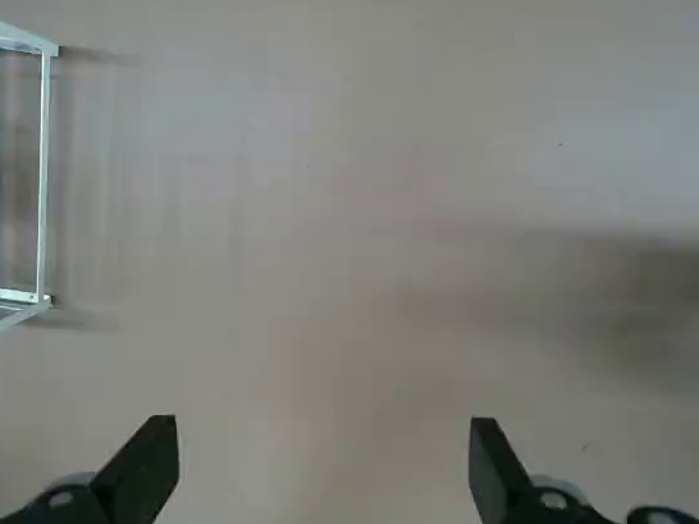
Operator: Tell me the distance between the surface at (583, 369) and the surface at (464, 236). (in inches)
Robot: 9.3 in or so.
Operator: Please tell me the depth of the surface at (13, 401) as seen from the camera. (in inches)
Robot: Around 25.6 in.
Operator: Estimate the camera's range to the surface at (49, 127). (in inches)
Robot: 23.1 in or so.
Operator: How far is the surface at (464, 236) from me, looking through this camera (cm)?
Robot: 60.5 cm or so.
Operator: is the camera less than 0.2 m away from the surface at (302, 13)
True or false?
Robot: False
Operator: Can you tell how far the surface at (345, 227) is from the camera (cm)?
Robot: 60.4 cm, roughly.
